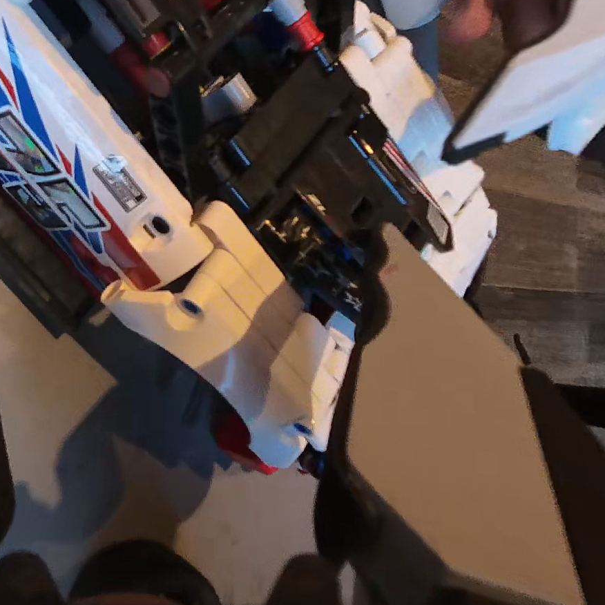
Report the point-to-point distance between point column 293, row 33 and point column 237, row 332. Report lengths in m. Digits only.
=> 0.080
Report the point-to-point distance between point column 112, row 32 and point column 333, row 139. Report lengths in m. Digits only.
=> 0.065
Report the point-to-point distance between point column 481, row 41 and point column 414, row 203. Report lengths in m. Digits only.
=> 1.577
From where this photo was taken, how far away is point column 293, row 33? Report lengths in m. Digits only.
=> 0.146
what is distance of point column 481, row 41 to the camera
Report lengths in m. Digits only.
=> 1.548
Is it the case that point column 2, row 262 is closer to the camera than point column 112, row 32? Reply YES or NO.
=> NO
